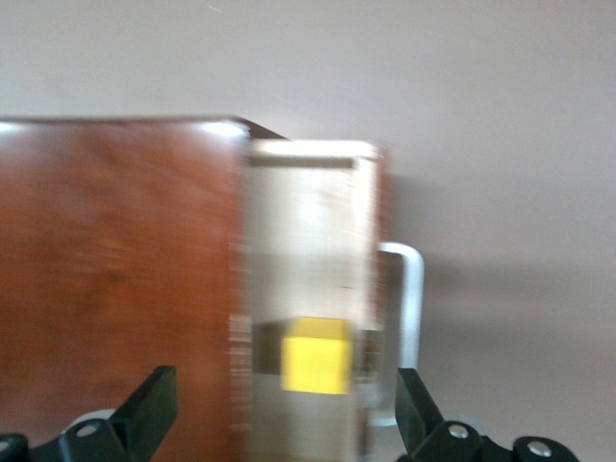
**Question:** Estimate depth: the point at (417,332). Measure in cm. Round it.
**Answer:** About 47 centimeters.

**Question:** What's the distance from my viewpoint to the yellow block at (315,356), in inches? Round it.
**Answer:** I'd say 12 inches.

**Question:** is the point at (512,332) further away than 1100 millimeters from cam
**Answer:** No

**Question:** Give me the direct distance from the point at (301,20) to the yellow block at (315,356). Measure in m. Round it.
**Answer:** Straight line: 0.37 meters.

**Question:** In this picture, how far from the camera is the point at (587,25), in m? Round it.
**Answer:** I'd estimate 0.39 meters.

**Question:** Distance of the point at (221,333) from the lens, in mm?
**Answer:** Roughly 275 millimeters.

